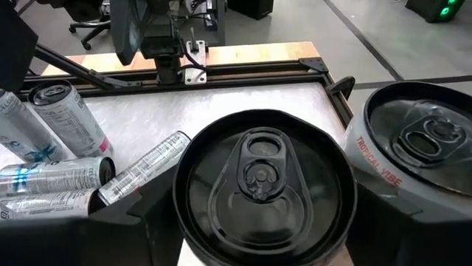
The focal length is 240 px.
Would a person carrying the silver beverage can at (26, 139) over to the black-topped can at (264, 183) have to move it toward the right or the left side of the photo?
right
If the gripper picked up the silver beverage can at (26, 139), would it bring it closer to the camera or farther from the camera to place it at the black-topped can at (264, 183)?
closer
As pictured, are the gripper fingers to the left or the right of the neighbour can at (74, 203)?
right
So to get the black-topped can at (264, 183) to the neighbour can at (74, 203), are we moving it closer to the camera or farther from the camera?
farther
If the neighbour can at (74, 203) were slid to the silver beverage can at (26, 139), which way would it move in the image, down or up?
up
